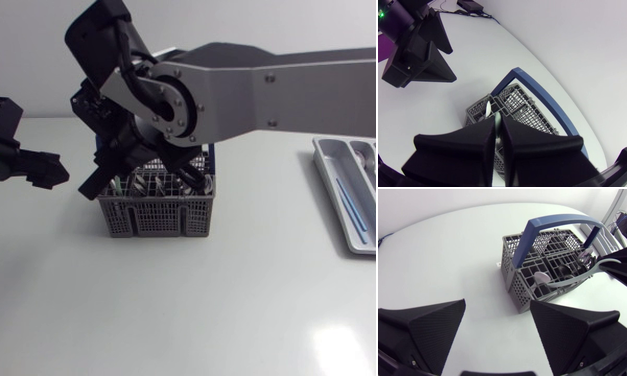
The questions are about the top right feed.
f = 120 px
As far as I can tell, the pale utensil at (x=489, y=110) is 0.200 meters from the camera.
The camera sees the spot at pixel (x=543, y=123) at a depth of 0.257 meters.
In camera coordinates, the spot at pixel (x=561, y=35) has a depth of 0.487 meters.
Looking through the camera, the spot at pixel (x=511, y=95) is about 0.265 meters away.
The camera sees the spot at pixel (x=488, y=104) at a depth of 0.194 meters.
From where the picture was taken, the spot at pixel (x=591, y=62) is about 0.432 meters away.
The camera is separated from the spot at pixel (x=458, y=77) by 0.377 meters.
The distance separating the pale utensil at (x=489, y=110) and the spot at pixel (x=561, y=35) is roughly 0.534 meters.
